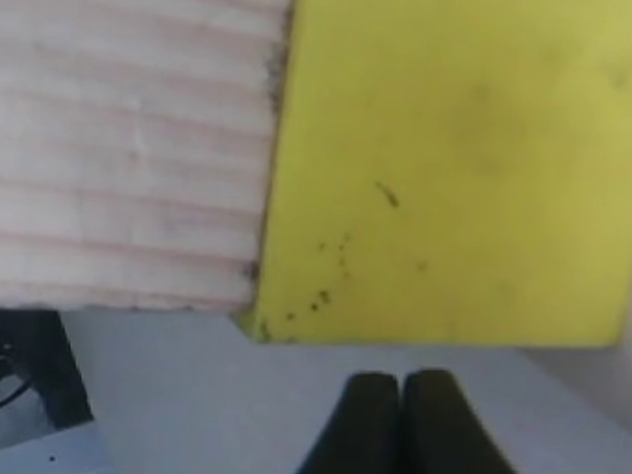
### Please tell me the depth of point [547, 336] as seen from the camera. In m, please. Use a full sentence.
The distance between the lens and point [547, 336] is 0.138 metres.

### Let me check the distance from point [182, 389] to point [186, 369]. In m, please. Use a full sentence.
The straight-line distance between point [182, 389] and point [186, 369] is 0.015 metres.

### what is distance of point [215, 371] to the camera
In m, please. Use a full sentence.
Point [215, 371] lies at roughly 0.558 metres from the camera.

